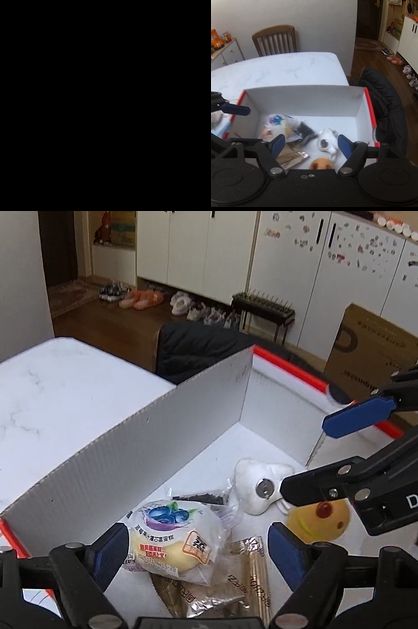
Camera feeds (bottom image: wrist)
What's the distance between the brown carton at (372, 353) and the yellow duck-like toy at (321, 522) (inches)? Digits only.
59.4

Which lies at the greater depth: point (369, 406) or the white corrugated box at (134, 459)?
white corrugated box at (134, 459)

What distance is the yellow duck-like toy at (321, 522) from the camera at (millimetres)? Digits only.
227

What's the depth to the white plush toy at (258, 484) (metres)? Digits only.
0.285

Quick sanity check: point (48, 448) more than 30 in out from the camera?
no

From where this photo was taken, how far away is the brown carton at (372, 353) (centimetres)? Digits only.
145.9

